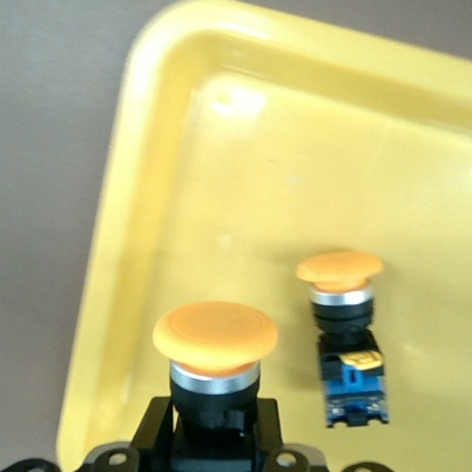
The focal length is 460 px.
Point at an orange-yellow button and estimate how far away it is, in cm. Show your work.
Location: (213, 337)
Opposite edges: (153, 339), (276, 339)
Apparent size = 276 − 153 = 123 px
Physical size ≈ 3.9 cm
Distance = focal length × physical size ÷ apparent size = 460 × 3.9 ÷ 123 = 14.6 cm
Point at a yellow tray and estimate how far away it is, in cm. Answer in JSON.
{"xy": [281, 137], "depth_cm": 22.2}
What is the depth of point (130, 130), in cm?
20.3
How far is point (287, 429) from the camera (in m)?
0.255
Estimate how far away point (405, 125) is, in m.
0.214
